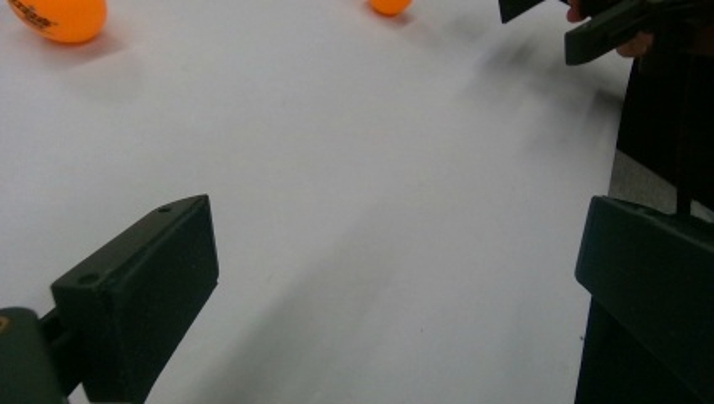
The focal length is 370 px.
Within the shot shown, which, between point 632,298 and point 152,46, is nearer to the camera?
point 632,298

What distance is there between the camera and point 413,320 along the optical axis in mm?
156

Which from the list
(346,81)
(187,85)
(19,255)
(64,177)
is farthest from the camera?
(346,81)

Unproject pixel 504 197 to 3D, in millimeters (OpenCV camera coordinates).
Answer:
(86, -3, 213)

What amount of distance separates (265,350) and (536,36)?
1.193 ft

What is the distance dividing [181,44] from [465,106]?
0.187 m

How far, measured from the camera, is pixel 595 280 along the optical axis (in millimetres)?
85

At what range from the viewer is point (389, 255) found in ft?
0.562

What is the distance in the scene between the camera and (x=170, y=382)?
4.77 inches

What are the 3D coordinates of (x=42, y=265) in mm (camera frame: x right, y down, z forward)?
(-113, 23, 131)

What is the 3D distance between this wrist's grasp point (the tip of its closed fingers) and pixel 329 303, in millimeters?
60

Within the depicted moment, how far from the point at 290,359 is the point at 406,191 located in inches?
4.05

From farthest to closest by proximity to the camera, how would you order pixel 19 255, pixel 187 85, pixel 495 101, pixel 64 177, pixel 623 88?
pixel 623 88
pixel 495 101
pixel 187 85
pixel 64 177
pixel 19 255

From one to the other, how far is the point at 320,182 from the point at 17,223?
12.1 cm

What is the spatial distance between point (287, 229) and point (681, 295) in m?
0.134

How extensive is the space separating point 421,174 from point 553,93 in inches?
6.66

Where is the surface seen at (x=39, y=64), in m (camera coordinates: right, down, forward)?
(-0.158, -0.068, 0.181)

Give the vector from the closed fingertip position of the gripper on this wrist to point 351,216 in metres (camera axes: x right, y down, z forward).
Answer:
(-0.013, 0.005, 0.067)

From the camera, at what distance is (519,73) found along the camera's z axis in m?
0.302

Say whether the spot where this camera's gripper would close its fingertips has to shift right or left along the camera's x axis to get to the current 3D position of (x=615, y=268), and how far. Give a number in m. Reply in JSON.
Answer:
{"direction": "right", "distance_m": 0.047}

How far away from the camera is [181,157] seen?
0.172m

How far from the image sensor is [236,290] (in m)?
0.144

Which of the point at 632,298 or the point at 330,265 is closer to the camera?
the point at 632,298

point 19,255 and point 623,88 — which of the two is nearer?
point 19,255

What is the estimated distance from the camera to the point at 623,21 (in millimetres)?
205

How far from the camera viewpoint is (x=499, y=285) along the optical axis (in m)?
0.178

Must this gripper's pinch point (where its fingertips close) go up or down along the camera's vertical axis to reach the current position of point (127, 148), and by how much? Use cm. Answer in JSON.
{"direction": "up", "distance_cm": 2.6}
